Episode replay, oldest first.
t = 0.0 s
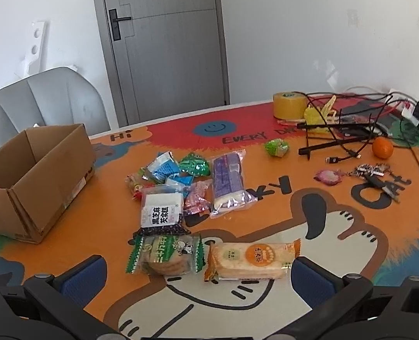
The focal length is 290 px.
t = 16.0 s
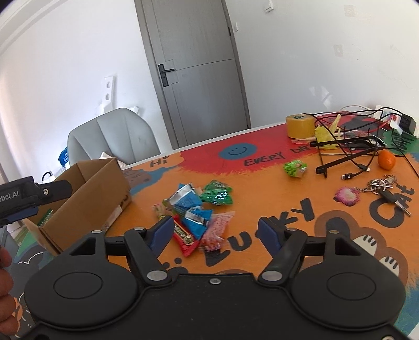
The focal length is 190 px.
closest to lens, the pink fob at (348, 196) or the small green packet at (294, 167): pink fob
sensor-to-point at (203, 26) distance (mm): 1481
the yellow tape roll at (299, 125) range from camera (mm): 450
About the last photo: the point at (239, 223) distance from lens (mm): 270
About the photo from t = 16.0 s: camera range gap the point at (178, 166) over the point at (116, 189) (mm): 146
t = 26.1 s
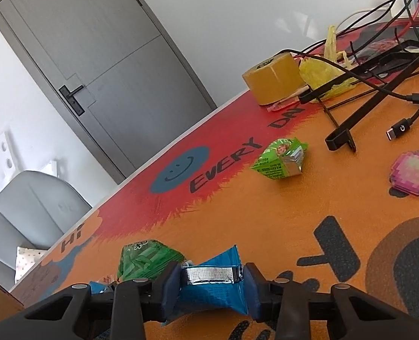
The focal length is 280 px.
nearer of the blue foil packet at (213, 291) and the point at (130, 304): point at (130, 304)
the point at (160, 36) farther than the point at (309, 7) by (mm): 1040
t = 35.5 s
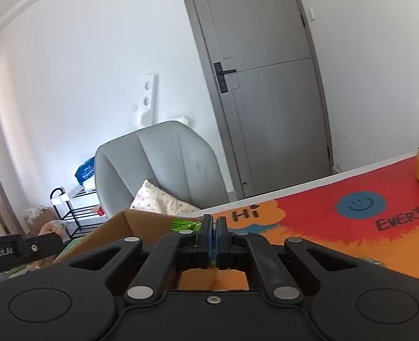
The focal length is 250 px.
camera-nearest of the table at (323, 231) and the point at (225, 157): table at (323, 231)
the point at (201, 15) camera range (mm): 1565
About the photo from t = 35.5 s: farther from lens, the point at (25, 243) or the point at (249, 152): point at (249, 152)
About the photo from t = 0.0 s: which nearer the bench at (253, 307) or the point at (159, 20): bench at (253, 307)
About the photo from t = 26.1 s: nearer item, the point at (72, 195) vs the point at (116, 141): point at (72, 195)
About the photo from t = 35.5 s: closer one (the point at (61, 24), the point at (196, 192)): point at (196, 192)
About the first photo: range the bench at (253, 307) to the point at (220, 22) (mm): 2051
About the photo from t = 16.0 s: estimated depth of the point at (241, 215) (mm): 285
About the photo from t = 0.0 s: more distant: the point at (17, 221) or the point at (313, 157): point at (313, 157)
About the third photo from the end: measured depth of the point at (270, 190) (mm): 317
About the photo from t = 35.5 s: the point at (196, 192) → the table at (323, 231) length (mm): 643
